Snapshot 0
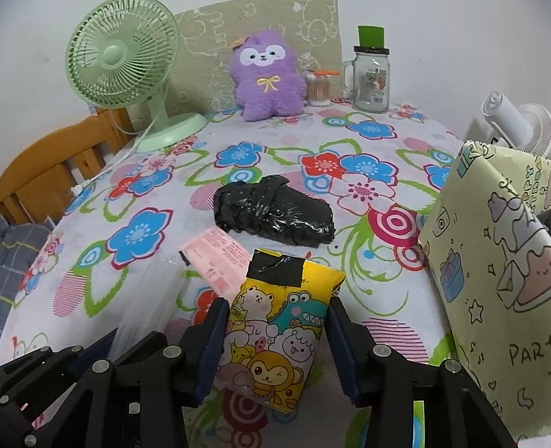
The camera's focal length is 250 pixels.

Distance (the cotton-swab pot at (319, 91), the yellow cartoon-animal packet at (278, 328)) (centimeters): 51.1
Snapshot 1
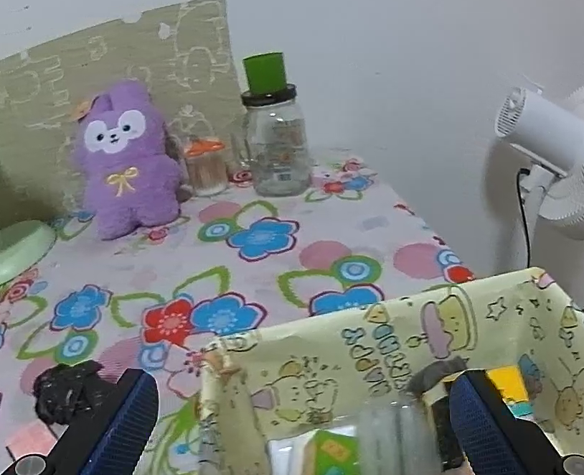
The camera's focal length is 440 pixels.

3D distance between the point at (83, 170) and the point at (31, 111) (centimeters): 16.4
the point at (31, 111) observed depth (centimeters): 60.0
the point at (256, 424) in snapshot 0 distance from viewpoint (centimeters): 10.4
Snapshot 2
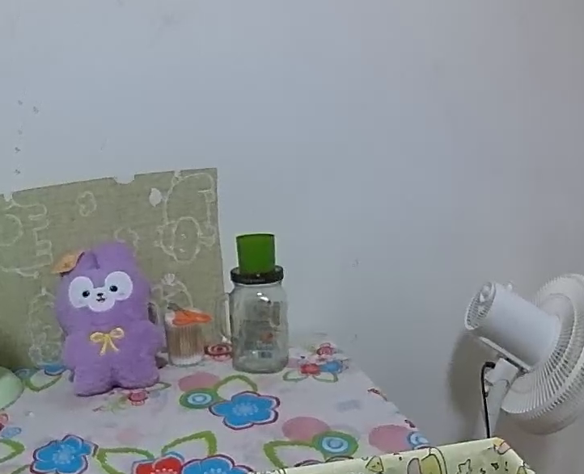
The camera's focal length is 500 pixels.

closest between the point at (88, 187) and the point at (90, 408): point at (90, 408)
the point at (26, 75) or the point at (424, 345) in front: point at (26, 75)
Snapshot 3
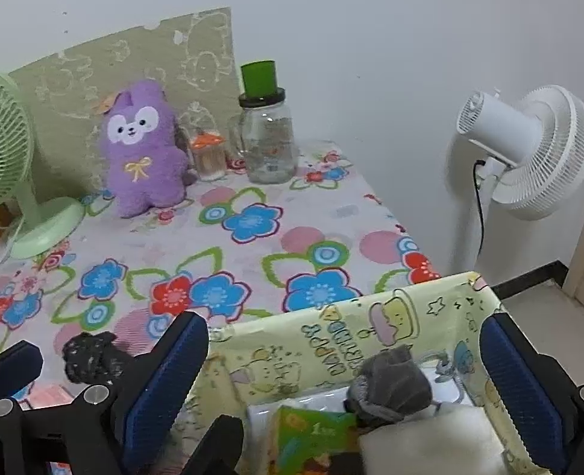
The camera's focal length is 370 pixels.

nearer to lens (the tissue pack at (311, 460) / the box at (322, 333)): tissue pack
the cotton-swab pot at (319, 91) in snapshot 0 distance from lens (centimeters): 47.8
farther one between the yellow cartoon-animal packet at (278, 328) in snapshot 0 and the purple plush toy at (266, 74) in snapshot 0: purple plush toy
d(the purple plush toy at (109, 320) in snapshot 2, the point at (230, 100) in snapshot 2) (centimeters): 38.5
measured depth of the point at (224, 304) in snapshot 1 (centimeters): 41.0
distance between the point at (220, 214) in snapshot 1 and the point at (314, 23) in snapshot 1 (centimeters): 33.4
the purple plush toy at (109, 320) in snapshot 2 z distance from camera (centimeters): 63.0
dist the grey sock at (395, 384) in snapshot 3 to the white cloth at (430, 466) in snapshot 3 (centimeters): 6.1
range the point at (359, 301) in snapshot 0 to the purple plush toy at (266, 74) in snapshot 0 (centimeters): 43.4
